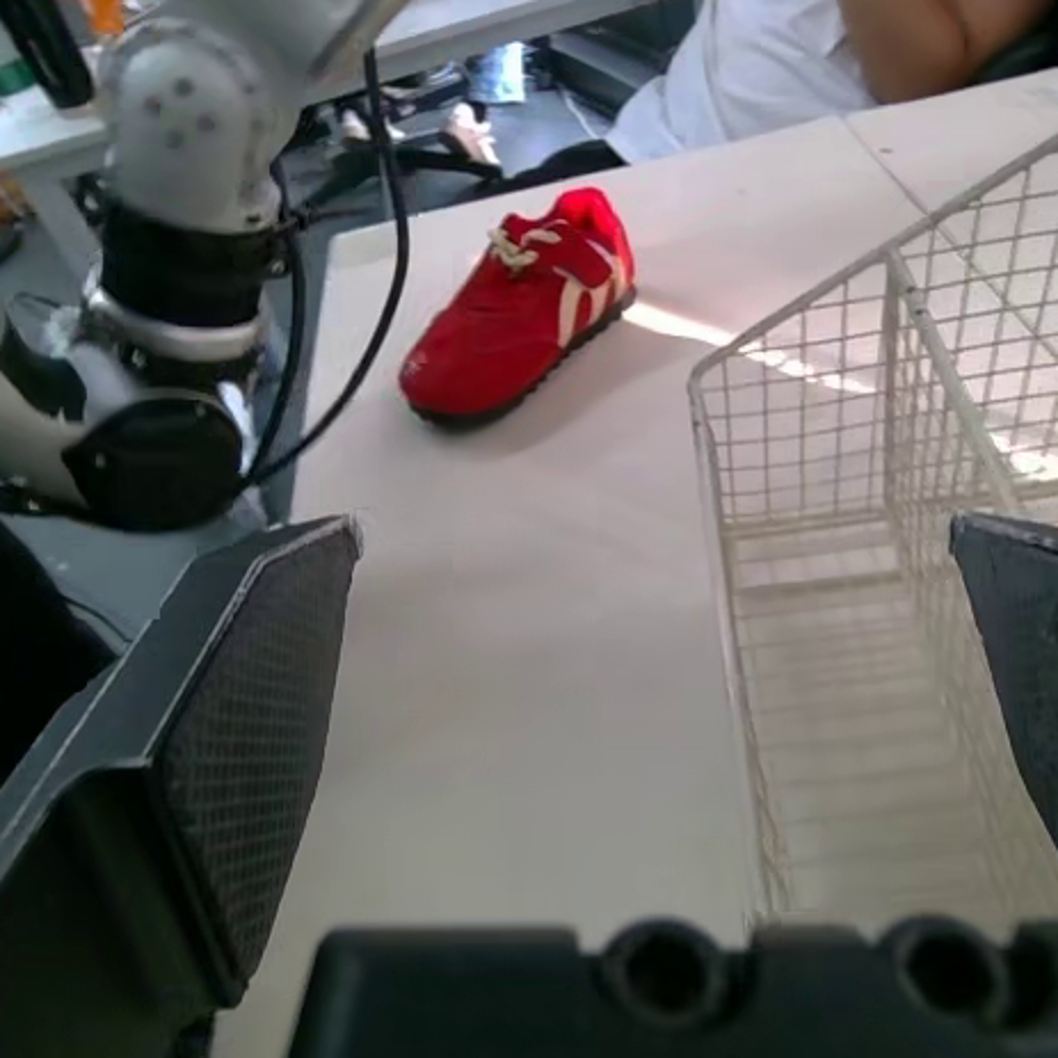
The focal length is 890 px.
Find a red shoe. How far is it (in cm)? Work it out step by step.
Pixel: (549, 282)
Edges: (409, 401), (618, 220)
Span in pixels = sqrt((618 - 409)^2 + (401 - 220)^2) = 276 px
Real span: about 15.5 cm
Distance = focal length * real span / span in pixels = 890 * 15.5 / 276 = 50.0 cm
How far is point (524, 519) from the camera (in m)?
0.416
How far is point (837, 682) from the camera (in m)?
0.327
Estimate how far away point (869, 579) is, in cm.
35.5
